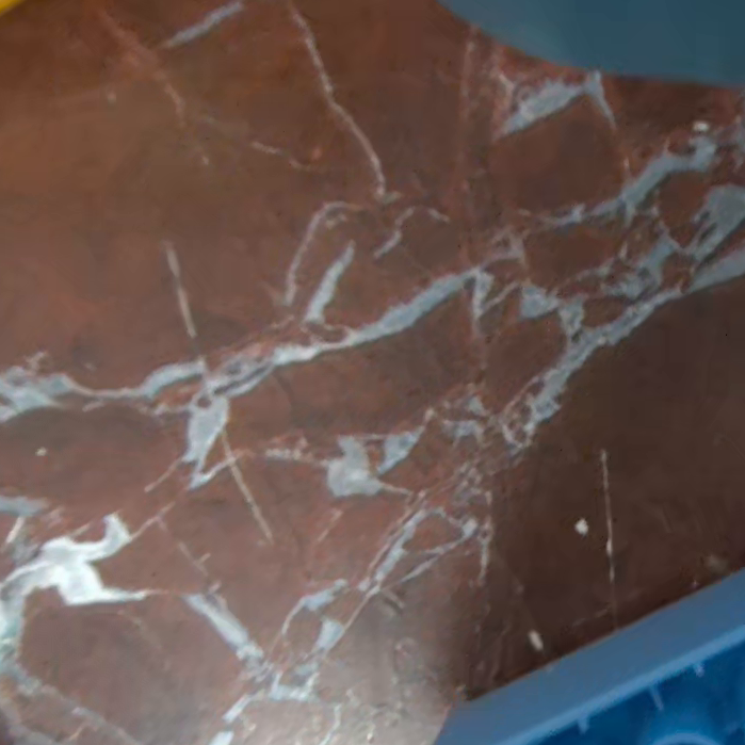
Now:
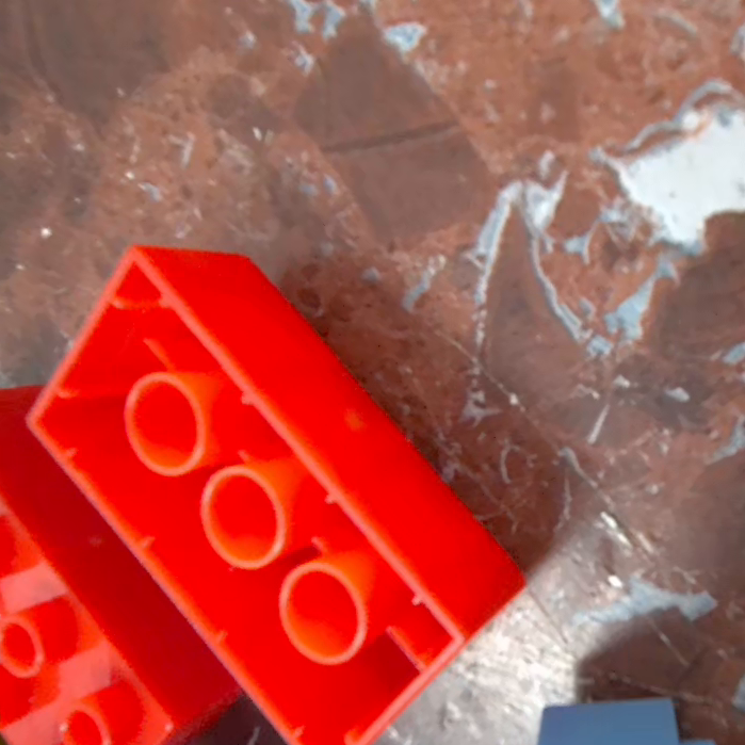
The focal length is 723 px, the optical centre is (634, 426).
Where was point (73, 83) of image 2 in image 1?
out of view
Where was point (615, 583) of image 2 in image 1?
out of view
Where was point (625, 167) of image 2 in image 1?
out of view
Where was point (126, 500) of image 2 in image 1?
out of view
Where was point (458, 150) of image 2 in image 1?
out of view
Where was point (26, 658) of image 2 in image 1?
out of view
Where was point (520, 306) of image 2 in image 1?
out of view
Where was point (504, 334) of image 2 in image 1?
out of view
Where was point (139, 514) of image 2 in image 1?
out of view
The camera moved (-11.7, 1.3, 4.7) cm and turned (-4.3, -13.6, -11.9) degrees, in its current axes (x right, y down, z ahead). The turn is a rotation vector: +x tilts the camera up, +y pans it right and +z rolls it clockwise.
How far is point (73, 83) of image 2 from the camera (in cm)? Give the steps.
In image 1: out of view, so can't triangulate
Estimated depth: about 12.0 cm
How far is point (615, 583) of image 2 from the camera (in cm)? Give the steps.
In image 1: out of view, so can't triangulate
Estimated depth: about 10.7 cm
